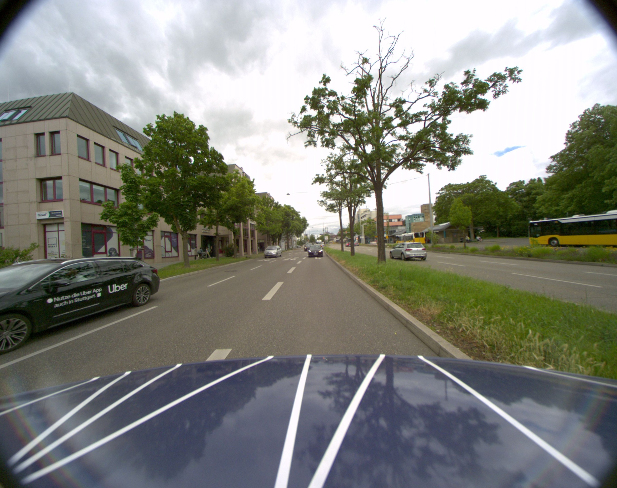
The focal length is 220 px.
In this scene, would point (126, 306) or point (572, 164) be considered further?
point (572, 164)

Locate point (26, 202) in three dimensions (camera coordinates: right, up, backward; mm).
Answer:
(-20539, 3143, -15685)

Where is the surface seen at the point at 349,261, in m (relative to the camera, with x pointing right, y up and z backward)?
(2.78, -1.05, -15.31)

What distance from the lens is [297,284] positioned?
9.31m

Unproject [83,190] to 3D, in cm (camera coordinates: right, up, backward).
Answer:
(-1939, 483, -1856)

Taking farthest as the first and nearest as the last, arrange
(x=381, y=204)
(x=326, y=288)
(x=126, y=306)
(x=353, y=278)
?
(x=381, y=204), (x=353, y=278), (x=326, y=288), (x=126, y=306)

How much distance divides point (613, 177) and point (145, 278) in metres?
40.7

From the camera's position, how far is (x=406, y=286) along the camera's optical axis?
6681mm

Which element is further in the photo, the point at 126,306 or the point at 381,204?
the point at 381,204

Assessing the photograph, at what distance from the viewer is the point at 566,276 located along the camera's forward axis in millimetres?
8868

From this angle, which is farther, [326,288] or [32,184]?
[32,184]

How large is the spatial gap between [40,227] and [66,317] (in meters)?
18.9

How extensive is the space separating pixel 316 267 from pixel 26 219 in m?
21.3

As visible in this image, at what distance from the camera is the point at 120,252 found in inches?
752

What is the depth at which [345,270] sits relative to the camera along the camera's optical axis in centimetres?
1187

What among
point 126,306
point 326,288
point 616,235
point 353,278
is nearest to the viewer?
point 126,306

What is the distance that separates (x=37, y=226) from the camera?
15619mm

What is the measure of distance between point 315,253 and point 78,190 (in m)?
20.9

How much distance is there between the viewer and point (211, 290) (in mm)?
8668

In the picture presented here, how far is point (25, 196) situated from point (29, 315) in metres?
20.5

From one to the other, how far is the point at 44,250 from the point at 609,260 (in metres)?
34.9

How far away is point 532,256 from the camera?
1529 cm

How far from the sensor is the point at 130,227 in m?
11.0
